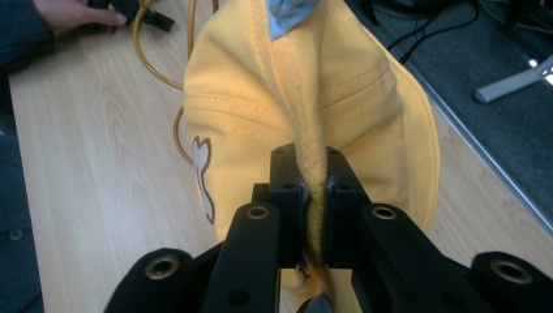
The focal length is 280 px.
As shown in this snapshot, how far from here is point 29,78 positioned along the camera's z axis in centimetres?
44.0

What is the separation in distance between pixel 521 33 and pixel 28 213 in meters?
2.110

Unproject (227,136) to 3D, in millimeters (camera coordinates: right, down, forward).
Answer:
(-23, -10, 138)

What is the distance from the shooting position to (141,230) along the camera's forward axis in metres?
0.354

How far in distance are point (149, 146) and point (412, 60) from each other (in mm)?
1345

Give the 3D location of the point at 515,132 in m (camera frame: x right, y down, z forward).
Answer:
(1.036, -0.107, 1.209)

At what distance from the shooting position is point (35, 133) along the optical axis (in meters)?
0.400

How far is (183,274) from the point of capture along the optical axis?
56mm

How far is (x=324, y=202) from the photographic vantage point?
88mm

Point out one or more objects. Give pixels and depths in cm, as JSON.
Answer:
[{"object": "pinched yellow cap", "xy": [307, 110], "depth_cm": 8.8}]

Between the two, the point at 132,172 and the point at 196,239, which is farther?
the point at 132,172

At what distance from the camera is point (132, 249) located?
0.343 metres

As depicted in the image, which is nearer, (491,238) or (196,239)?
(196,239)

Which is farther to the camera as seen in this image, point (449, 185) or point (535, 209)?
point (535, 209)

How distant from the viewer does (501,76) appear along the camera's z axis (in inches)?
53.20

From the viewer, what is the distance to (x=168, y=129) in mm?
418

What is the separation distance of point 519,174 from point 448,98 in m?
0.413

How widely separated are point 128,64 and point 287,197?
0.487 meters
